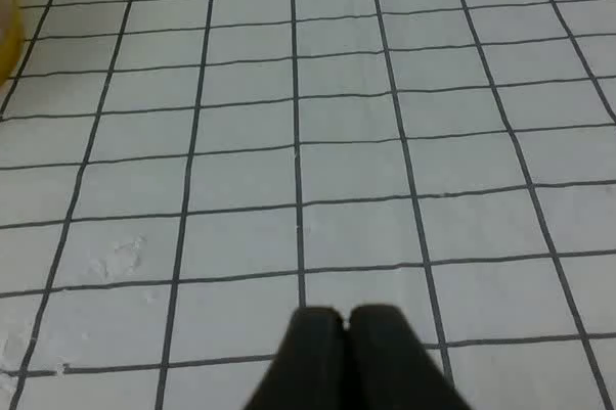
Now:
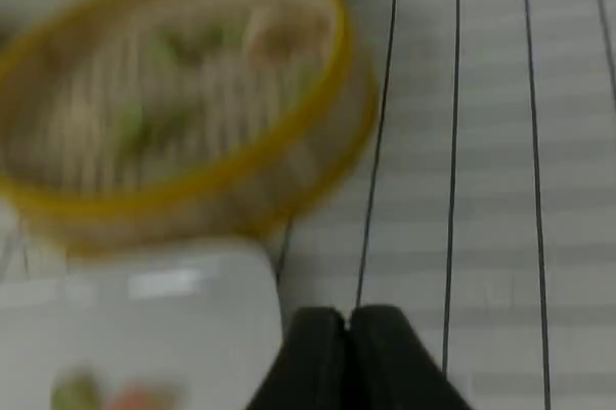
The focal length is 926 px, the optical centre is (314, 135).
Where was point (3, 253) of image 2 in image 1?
out of view
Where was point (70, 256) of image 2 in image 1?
out of view
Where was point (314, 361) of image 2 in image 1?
on the gripper
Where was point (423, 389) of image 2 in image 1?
on the gripper
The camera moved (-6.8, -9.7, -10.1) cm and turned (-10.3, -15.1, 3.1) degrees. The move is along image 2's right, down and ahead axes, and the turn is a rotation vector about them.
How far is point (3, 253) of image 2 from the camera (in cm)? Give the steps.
Match in image 1: out of view, so can't triangulate
Depth ≈ 58.2 cm
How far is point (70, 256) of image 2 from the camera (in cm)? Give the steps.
Match in image 1: out of view, so can't triangulate
Depth ≈ 54.5 cm
